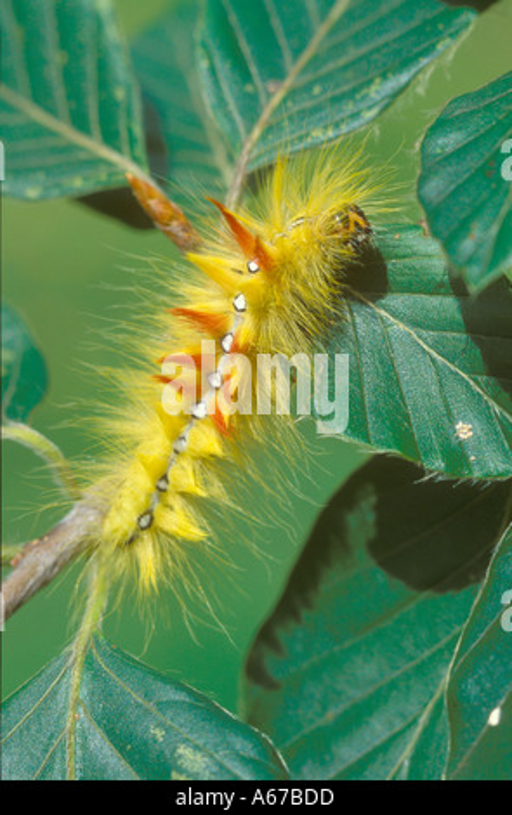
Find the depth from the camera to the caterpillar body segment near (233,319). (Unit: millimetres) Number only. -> 105
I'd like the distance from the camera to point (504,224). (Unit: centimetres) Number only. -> 8.2
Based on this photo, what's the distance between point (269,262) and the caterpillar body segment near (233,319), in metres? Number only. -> 0.005
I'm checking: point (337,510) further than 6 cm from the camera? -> Yes
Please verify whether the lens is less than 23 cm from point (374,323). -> Yes
